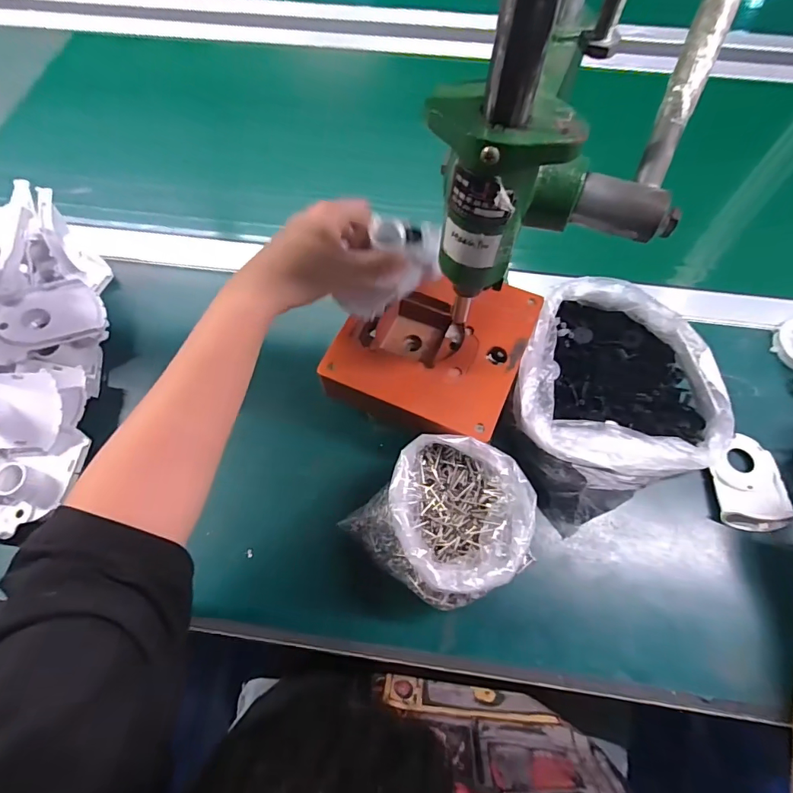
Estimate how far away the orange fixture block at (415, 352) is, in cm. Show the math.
Edges: (345, 321), (514, 383)
Real size ≈ 16.3 cm
Apparent size = √((514 − 345)² + (383 − 321)²) = 180 px
Focal length ≈ 450 px
Depth = focal length × real size / apparent size = 450 × 16.3 / 180 = 40.8 cm
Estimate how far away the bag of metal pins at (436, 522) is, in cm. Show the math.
Edges: (401, 449), (531, 562)
Real size ≈ 13.3 cm
Apparent size = √((531 − 401)² + (562 − 449)²) = 172 px
Depth = focal length × real size / apparent size = 450 × 13.3 / 172 = 34.8 cm
